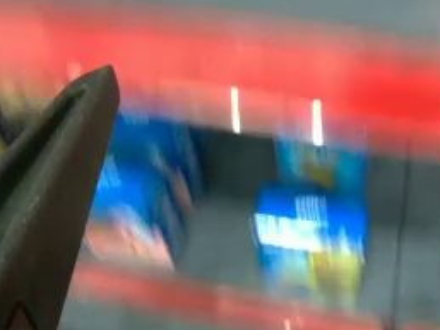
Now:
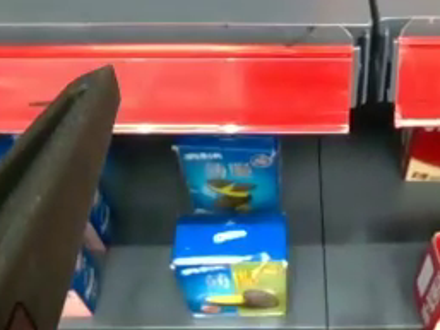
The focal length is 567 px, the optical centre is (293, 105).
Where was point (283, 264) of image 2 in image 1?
[358, 248]
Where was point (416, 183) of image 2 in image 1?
out of view
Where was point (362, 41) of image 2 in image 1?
out of view
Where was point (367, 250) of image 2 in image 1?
out of view
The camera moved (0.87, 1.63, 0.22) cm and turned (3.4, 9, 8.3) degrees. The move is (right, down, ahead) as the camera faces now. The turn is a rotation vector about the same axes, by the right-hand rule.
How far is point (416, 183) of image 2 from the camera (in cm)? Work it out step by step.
Match in image 1: out of view, so can't triangulate
Estimated depth ~ 63.9 cm
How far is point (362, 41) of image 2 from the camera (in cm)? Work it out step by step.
Match in image 1: out of view, so can't triangulate
Estimated depth ~ 23.9 cm
